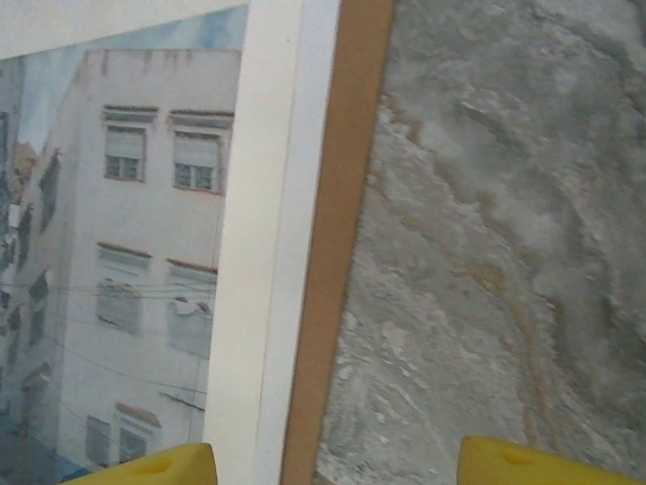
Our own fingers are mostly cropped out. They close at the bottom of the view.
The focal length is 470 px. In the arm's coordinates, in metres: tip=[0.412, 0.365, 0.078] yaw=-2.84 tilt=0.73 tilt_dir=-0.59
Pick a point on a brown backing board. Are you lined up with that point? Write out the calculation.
Brown backing board: at (366, 18)
Going straight down, the gripper lands at: (424, 417)
Error right in the picture ≈ -0.011 m
Error up in the picture ≈ 0.129 m
Picture right, in the arm's axes = (cos(yaw), sin(yaw)) = (cos(-2.84), sin(-2.84)) = (-0.955, -0.297)
Picture up, in the arm's axes = (-sin(yaw), cos(yaw)) = (0.297, -0.955)
Move = error right · picture right + error up · picture up = -0.011 · (-0.955, -0.297) + 0.129 · (0.297, -0.955) = (0.049, -0.120) m
Goal = tip + move = (0.412, 0.365) + (0.049, -0.120) = (0.461, 0.245) m
Length of the move = √(0.049² + (-0.120)²) = 0.130 m
Lined up (within 0.02 m)? 0.130 ≥ 0.02, so no
